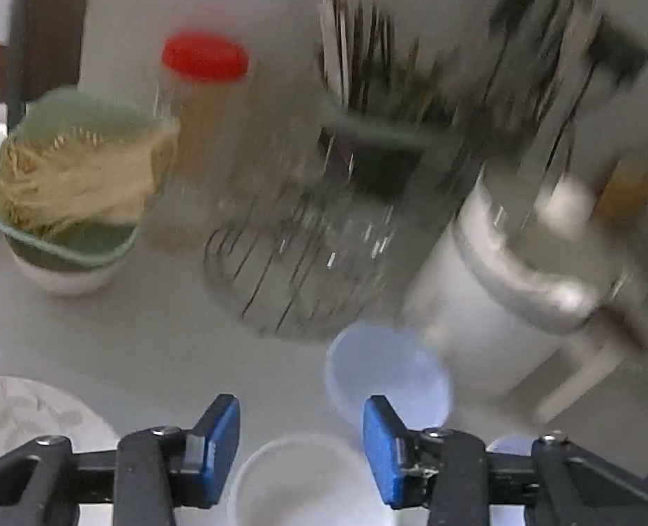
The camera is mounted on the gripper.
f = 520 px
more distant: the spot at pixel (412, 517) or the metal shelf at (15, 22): the spot at pixel (412, 517)
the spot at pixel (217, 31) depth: 53.1 centimetres
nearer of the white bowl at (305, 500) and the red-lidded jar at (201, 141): the white bowl
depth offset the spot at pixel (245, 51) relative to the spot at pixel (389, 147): -9.1 centimetres
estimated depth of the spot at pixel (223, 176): 49.3 centimetres
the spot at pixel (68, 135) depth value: 38.9 centimetres
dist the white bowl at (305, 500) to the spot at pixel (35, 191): 31.9 centimetres
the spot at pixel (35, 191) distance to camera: 36.2 centimetres
